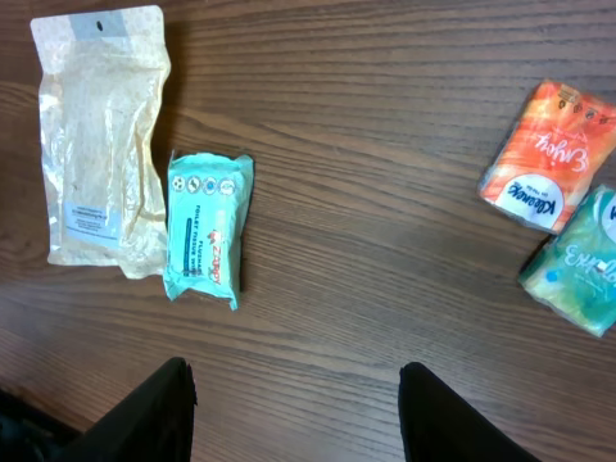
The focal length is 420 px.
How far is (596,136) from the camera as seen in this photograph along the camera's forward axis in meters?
0.227

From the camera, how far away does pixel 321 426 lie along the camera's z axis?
350 mm

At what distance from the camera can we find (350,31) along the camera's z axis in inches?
11.57

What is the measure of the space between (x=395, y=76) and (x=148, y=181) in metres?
0.211

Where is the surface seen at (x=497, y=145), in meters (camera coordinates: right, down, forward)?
(0.123, -0.056, 0.270)

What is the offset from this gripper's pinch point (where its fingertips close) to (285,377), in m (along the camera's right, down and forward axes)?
(-0.019, 0.091, 0.261)

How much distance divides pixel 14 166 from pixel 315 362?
14.94 inches

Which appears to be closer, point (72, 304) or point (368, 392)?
point (368, 392)

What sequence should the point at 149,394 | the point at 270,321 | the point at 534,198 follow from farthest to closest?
the point at 270,321 → the point at 534,198 → the point at 149,394

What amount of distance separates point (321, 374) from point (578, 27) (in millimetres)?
298

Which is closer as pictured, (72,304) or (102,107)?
(102,107)

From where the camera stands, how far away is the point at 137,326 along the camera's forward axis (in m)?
0.410

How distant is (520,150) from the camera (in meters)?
0.241

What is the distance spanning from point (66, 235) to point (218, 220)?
0.177 metres

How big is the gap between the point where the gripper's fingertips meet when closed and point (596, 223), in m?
0.216

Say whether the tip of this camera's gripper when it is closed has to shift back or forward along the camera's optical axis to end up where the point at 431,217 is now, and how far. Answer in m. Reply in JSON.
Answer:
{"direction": "forward", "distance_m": 0.198}

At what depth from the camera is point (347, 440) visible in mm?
343

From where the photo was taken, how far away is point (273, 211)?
33.6 cm

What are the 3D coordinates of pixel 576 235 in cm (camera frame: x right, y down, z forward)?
(15.4, 0.3, 23.7)

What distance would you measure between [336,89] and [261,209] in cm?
11.1

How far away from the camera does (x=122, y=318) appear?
1.367ft

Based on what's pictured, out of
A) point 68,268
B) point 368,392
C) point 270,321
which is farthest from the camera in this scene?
point 68,268

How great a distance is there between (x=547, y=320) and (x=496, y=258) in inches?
2.04

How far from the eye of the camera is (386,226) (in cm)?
30.5

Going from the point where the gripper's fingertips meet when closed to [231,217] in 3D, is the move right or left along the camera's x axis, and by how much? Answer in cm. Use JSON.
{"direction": "left", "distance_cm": 5.9}

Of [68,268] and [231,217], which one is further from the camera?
[68,268]

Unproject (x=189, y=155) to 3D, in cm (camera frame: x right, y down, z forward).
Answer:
(-9.7, -6.1, 34.0)
